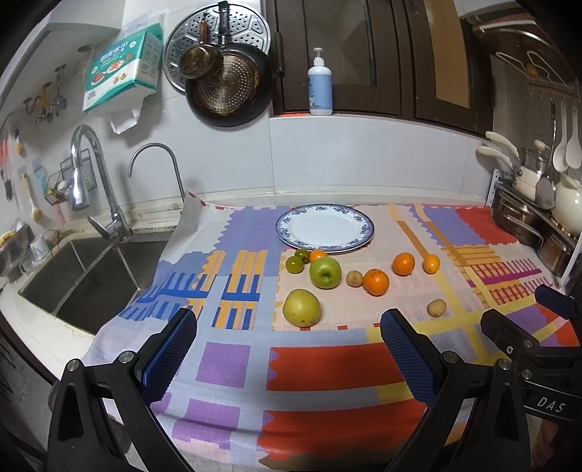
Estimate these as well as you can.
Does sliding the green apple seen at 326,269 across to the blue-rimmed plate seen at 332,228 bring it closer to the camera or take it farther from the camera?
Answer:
farther
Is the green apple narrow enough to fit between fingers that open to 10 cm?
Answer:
yes
